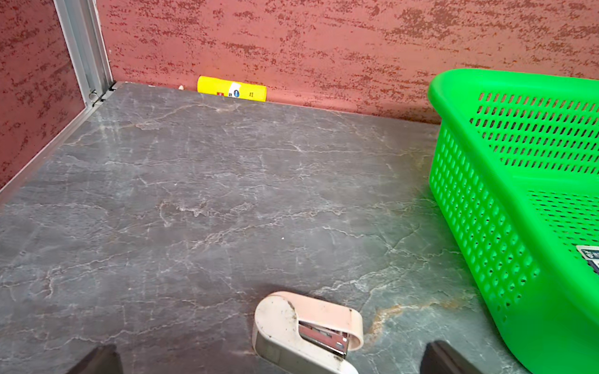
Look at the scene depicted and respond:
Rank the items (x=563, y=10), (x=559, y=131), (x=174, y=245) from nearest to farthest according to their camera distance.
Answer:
(x=174, y=245) → (x=559, y=131) → (x=563, y=10)

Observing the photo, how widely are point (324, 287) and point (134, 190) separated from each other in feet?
0.600

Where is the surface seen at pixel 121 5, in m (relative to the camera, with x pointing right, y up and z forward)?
(-0.230, 0.220, 0.381)

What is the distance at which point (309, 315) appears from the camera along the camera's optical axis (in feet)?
0.632

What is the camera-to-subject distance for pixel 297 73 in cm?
43.9

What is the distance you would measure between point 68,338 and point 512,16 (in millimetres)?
521

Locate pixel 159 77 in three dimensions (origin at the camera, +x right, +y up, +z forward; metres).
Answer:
(-0.209, 0.151, 0.443)

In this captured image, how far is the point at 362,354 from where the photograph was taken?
0.678 feet

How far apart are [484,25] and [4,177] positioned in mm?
573

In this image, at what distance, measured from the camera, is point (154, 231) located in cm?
24.5

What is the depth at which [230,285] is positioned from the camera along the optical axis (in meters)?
0.223

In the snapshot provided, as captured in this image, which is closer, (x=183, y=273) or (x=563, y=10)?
(x=183, y=273)

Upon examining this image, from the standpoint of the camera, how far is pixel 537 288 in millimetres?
185

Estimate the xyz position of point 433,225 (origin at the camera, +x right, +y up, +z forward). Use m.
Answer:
(0.119, -0.032, 0.300)

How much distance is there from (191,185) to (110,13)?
10.91 inches

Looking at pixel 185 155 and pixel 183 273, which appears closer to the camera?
pixel 183 273

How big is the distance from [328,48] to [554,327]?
350 mm

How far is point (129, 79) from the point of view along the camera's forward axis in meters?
0.444

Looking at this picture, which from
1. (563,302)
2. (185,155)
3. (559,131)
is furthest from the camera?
(559,131)

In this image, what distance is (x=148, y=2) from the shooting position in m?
0.379

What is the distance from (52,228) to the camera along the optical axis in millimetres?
230

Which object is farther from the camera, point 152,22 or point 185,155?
point 152,22

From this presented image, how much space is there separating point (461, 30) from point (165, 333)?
0.438 meters
